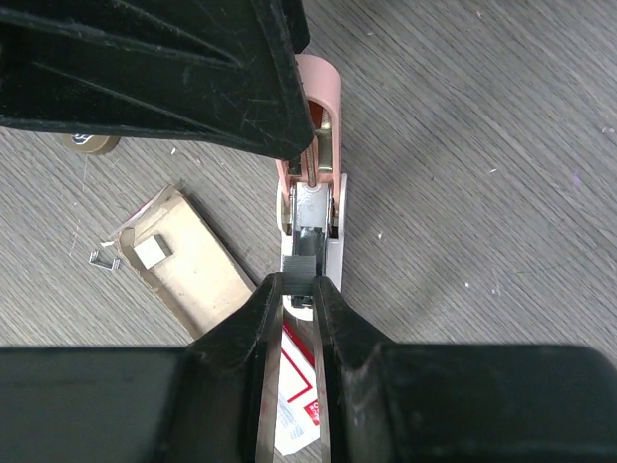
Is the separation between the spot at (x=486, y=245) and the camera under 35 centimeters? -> Yep.
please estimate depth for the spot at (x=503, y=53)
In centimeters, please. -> 16.5 centimeters.
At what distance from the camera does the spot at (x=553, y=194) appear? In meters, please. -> 0.168 meters.
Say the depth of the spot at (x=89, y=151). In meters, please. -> 0.181 meters.
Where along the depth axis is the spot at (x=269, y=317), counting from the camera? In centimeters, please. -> 10.0 centimeters.
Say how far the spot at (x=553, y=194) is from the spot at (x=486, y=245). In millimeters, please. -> 35 millimeters.
